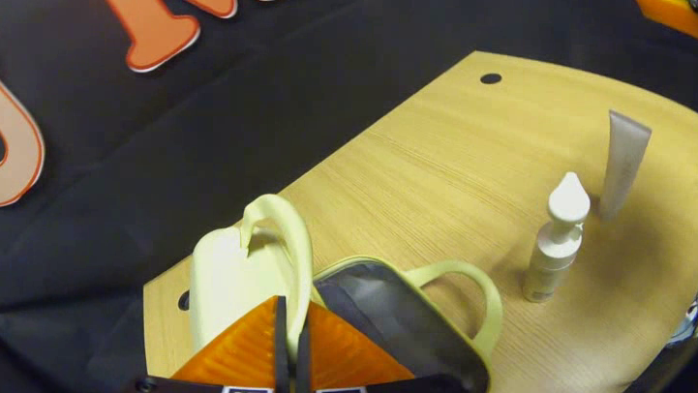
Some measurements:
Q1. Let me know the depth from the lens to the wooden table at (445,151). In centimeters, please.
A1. Somewhere near 41 centimeters.

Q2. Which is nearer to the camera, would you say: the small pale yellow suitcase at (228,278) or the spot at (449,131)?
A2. The small pale yellow suitcase at (228,278) is nearer the lens.

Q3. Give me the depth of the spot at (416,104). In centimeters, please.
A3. It's roughly 54 centimeters from the lens.

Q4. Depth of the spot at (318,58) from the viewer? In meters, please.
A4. I'd estimate 0.40 meters.

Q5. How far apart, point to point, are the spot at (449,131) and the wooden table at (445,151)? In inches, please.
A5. About 2 inches, straight-line.

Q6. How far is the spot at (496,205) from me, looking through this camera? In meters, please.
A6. It's about 0.31 meters away.

